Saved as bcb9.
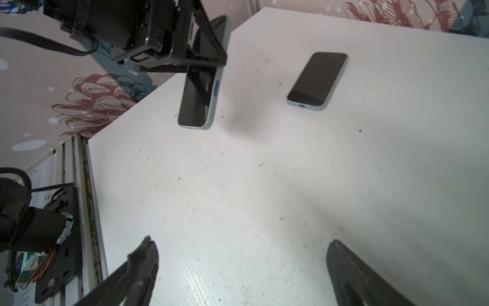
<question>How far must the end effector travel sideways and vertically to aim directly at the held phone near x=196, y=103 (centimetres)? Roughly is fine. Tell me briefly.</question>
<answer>It needs 6 cm left and 3 cm up.</answer>
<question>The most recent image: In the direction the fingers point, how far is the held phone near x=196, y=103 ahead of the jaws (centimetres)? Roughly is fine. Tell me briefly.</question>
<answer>Around 18 cm to go.</answer>
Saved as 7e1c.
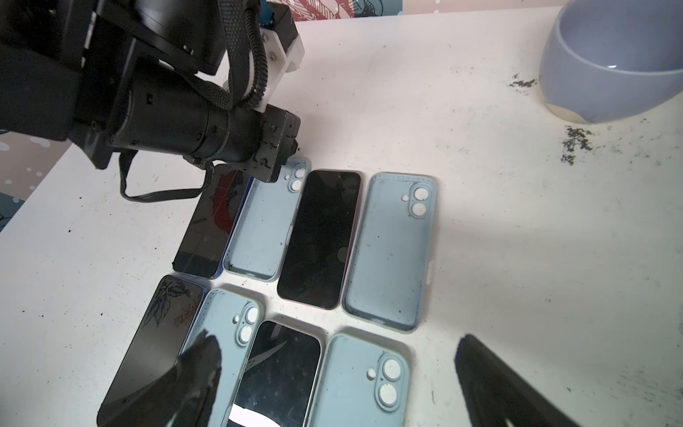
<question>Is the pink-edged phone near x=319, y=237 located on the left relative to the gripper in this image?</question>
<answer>Yep.</answer>
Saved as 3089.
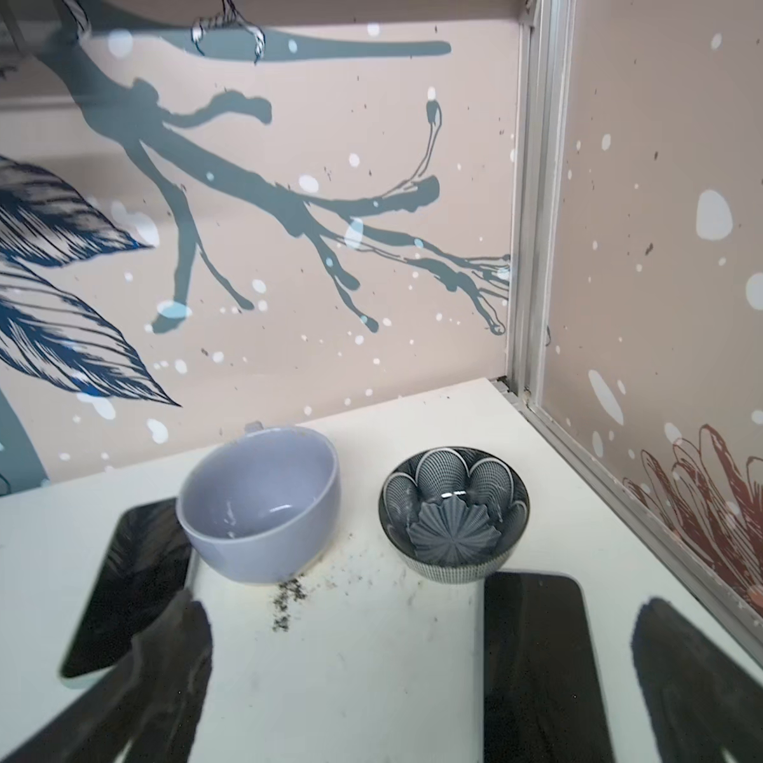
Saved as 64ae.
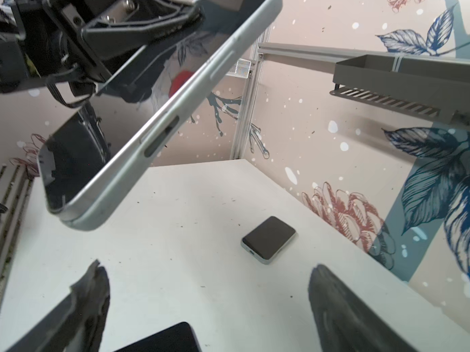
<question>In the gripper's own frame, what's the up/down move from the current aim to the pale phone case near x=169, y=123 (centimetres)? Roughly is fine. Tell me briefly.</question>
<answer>About 5 cm up.</answer>
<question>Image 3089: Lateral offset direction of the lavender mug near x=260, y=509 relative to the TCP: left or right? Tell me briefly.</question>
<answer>The answer is left.</answer>
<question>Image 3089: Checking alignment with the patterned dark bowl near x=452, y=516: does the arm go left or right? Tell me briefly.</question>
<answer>Right!</answer>
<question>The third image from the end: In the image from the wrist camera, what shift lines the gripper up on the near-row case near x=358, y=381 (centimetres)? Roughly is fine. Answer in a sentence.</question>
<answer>Move 2 cm right and 13 cm down to align with the near-row case near x=358, y=381.</answer>
